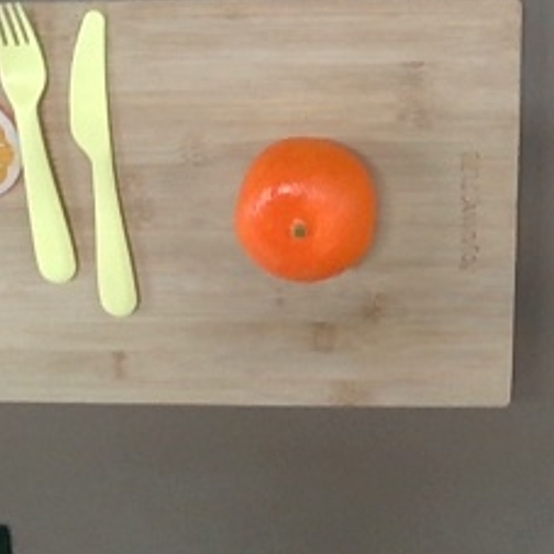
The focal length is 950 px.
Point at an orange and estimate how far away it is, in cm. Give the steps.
Position in the image: (306, 220)
Edges: (298, 278), (316, 138)
Size in pixels = sqrt((316 - 298)^2 + (278 - 138)^2) = 141 px
Physical size ≈ 7.4 cm
Distance = focal length * physical size / size in pixels = 950 * 7.4 / 141 = 49.9 cm
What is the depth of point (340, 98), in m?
0.514
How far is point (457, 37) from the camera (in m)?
0.502
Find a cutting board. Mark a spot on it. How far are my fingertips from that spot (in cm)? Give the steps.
Where the fingertips would meet: at (294, 546), depth ≈ 16.4 cm
Cutting board: at (408, 79), depth ≈ 50.9 cm
Ahead = object depth - fingertip depth = 50.9 - 16.4 = 34.5 cm
Right of the fingertips ≈ 4.0 cm
Down from the fingertips ≈ -12.1 cm
Straight-line distance = sqrt(ahead^2 + right^2 + down^2) = sqrt(34.5^2 + 4.0^2 + (-12.1)^2) = 36.8 cm
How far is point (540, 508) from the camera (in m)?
0.585
